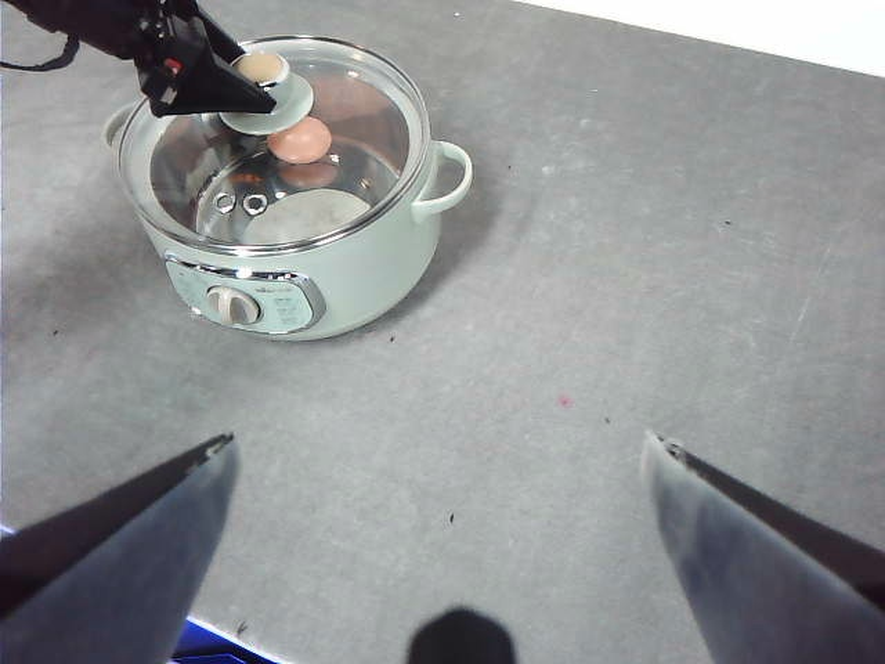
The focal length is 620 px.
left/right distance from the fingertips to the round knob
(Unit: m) Left by 0.159 metres.
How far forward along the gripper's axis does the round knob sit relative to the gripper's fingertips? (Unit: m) 0.323 metres.
